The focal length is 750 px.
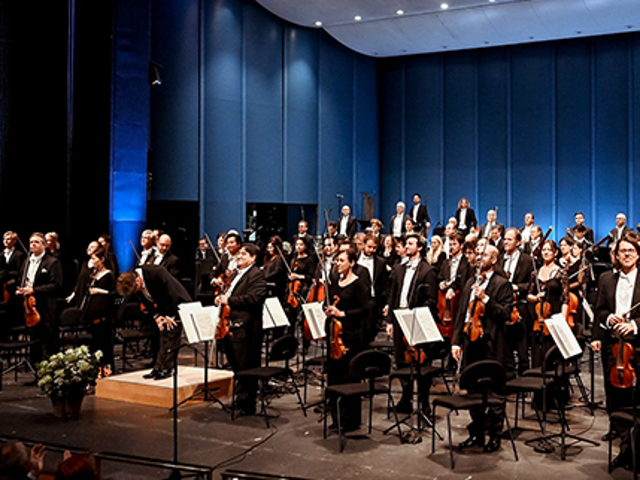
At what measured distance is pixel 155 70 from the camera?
14.8 meters

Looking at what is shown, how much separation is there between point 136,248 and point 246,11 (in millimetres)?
6638

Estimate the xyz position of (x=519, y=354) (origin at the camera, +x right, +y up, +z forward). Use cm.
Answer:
(218, -125, 812)

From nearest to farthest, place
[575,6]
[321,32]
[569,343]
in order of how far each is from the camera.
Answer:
[569,343] → [575,6] → [321,32]

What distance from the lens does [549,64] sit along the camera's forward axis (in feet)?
64.1

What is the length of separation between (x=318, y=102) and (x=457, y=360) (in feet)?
44.5

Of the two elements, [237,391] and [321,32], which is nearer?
[237,391]

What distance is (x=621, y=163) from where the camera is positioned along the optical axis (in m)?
18.6

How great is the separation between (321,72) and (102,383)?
12.8 meters

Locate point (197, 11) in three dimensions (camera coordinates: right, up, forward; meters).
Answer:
(-2.60, 4.89, 16.17)

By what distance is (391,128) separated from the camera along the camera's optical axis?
21.6 meters

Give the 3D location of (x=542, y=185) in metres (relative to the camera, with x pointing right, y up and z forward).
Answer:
(5.87, 1.44, 19.58)

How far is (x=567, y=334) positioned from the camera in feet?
19.1

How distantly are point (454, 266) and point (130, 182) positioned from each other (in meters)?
7.12

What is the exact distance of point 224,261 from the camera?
10.1 metres

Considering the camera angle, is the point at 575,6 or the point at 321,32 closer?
the point at 575,6

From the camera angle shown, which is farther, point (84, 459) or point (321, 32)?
point (321, 32)

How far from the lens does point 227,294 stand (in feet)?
24.7

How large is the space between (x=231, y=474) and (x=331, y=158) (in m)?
15.7

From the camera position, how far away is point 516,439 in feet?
21.5

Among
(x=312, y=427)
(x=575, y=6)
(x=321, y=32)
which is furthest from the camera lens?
(x=321, y=32)

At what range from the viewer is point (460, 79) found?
20690mm

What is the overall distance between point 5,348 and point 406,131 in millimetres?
14829
